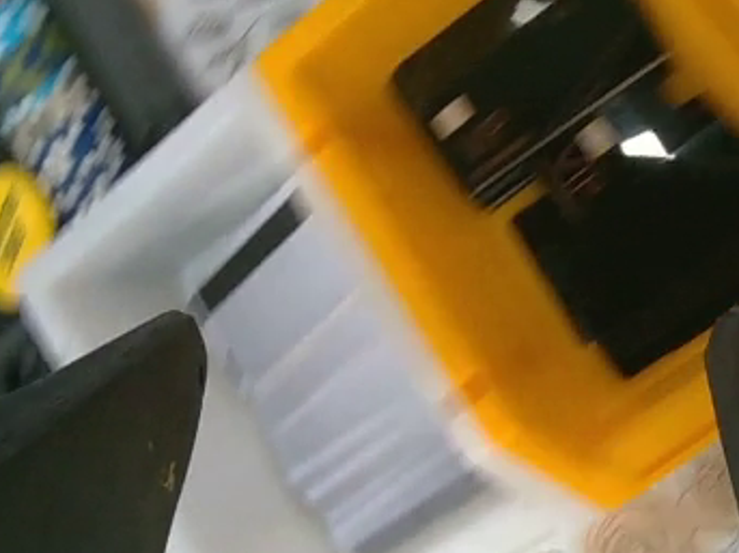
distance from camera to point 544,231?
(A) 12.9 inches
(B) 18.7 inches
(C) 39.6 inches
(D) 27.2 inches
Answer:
(A) 12.9 inches
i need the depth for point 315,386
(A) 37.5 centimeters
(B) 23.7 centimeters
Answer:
(A) 37.5 centimeters
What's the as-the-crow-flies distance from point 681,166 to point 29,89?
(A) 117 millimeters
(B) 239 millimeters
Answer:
(B) 239 millimeters
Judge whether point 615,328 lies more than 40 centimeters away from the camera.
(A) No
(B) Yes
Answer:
(A) No
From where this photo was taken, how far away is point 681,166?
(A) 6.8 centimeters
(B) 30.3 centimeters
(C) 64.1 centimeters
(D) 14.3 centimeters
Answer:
(B) 30.3 centimeters
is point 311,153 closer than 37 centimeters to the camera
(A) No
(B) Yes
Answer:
(B) Yes
